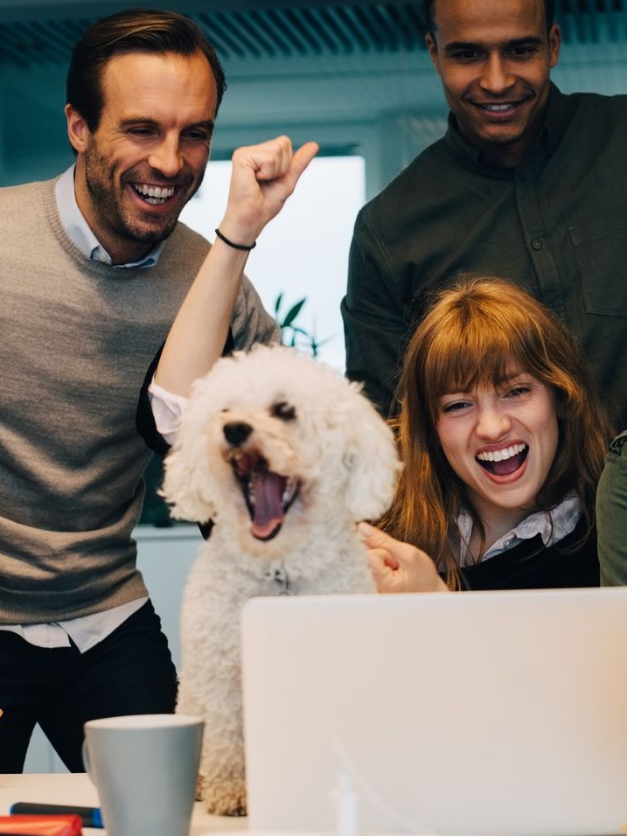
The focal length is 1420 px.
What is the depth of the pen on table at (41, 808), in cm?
147.8
